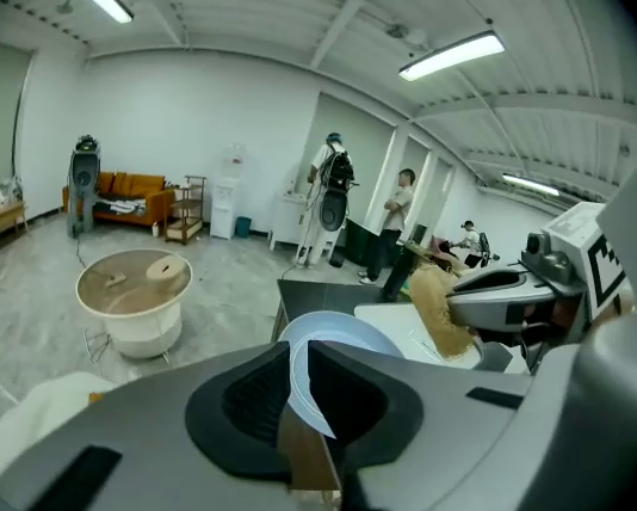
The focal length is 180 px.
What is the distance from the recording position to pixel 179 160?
1812 mm

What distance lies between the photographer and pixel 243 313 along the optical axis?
121.0cm

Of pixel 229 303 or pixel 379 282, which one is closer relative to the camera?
pixel 229 303

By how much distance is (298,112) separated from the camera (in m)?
2.10

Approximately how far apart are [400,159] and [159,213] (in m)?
3.81

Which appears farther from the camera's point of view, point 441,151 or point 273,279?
point 441,151

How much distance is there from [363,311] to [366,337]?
0.393ft

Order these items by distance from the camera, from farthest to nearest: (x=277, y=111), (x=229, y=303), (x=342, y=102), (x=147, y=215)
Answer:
(x=342, y=102) → (x=277, y=111) → (x=147, y=215) → (x=229, y=303)

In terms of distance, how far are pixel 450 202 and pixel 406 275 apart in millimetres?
4518

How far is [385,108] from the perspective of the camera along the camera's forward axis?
245.7cm

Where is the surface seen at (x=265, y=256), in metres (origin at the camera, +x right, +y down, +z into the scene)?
(-0.658, 0.007, 2.165)

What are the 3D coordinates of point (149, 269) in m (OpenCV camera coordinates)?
(-0.696, 0.059, 0.558)

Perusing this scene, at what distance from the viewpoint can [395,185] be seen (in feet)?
10.44

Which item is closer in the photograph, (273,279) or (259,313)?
(259,313)

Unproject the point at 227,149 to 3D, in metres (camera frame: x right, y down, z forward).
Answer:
(-1.115, -1.340, 1.883)

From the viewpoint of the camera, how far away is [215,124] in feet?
5.88

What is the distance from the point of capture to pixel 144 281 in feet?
2.49

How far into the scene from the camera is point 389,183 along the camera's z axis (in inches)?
120.63

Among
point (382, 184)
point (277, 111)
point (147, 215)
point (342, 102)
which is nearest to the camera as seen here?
point (147, 215)

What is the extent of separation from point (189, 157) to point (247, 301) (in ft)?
6.90

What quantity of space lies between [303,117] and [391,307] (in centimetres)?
267.6

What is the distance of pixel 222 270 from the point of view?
1.58 m

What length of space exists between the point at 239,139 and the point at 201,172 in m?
0.69
